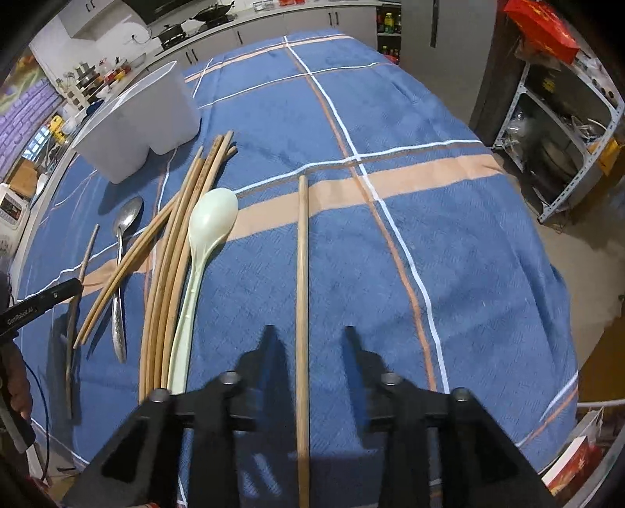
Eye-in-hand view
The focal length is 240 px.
| estimated depth of pixel (190, 110) | 7.7 inches |
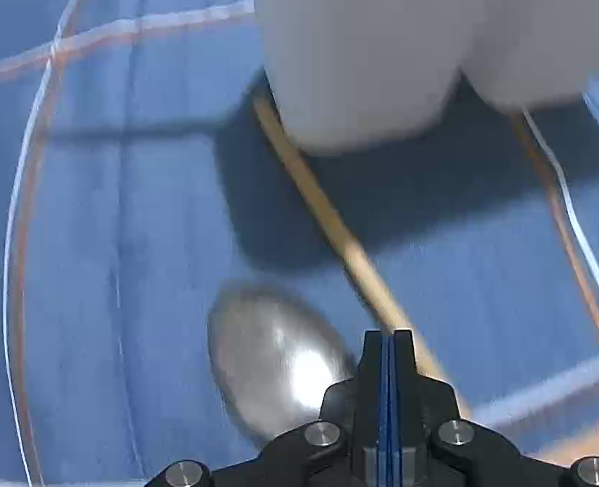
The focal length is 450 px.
| estimated depth of pixel (232, 22) | 7.3 inches |
